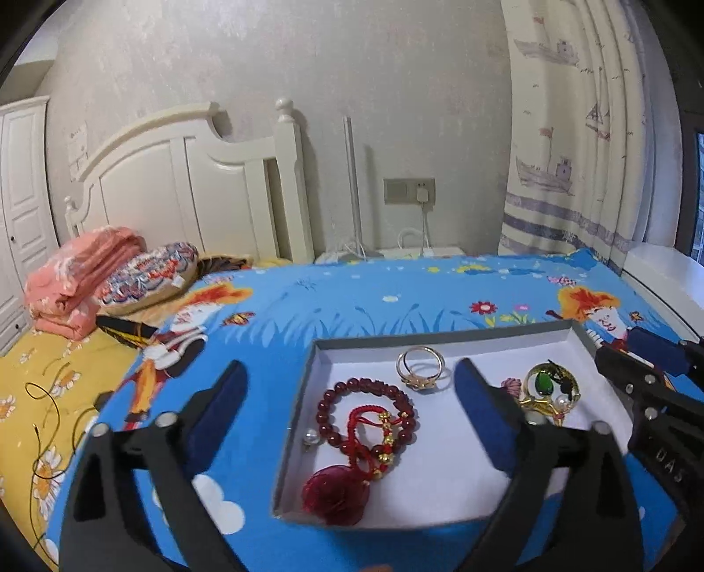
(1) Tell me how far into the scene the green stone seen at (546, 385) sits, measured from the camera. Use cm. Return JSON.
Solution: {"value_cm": 19.0}
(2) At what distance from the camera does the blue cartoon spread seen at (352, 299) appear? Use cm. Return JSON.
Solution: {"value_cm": 37.7}
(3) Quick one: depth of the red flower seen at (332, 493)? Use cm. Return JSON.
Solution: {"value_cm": 13.1}
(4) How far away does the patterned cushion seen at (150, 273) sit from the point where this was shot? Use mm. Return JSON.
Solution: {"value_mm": 602}
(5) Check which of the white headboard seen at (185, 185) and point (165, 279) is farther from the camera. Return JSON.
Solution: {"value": "white headboard seen at (185, 185)"}
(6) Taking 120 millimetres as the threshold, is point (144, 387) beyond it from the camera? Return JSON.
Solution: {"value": true}
